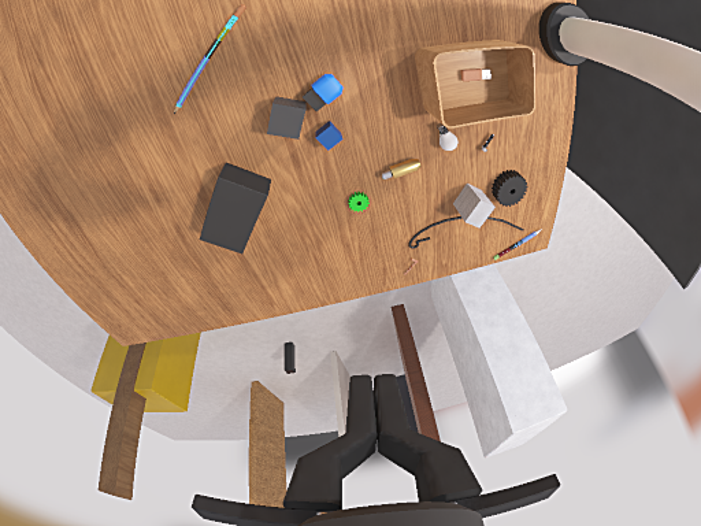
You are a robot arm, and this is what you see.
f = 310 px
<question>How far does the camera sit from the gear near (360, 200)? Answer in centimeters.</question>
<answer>40.6</answer>
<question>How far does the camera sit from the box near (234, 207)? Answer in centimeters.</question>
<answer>35.0</answer>
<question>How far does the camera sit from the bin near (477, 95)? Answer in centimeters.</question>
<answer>31.9</answer>
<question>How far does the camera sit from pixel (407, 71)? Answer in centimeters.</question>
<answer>29.9</answer>
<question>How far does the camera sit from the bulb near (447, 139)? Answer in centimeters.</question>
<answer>34.2</answer>
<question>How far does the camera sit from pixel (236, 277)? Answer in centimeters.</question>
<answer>48.8</answer>
